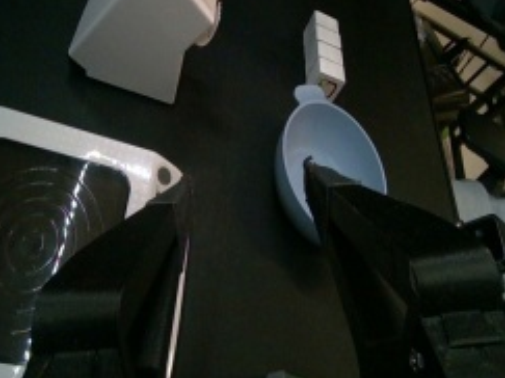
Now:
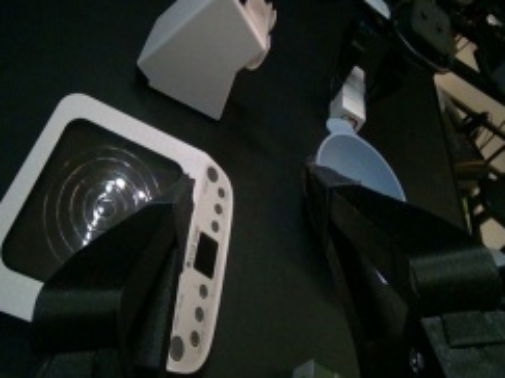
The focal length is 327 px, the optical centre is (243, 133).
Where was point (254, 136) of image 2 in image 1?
[215, 115]
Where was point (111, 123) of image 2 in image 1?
[36, 137]
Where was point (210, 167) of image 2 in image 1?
[162, 167]
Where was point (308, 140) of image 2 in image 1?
[277, 109]
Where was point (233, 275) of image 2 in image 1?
[197, 284]
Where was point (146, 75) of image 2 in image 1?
[81, 65]
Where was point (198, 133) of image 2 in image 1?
[149, 125]
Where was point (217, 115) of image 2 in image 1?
[170, 98]
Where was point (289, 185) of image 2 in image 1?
[257, 167]
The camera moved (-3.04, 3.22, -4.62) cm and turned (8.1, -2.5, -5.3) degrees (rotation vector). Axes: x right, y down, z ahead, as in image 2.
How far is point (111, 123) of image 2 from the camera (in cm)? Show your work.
Match in image 1: (36, 137)
Lens distortion: small
With the camera's turn undone = (36, 137) rotated by (-8.1, 2.5, 5.3) degrees = (52, 165)
Shift in x = 52 - 111 = -59 px
Pixels from centre = 52 - 243 = -191 px
Depth = (focal length * move right - pixels from centre * move ahead) / shift = (327 * (-3.04) - (-191) * (-4.62)) / (-59) = (-994.08 - 882.42) / (-59) = -1876.5 / (-59) = 31.8 cm
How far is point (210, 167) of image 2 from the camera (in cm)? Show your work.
Match in image 1: (162, 167)
Lens distortion: small, but non-square pixels can throw off triangulation
Depth: about 33.1 cm
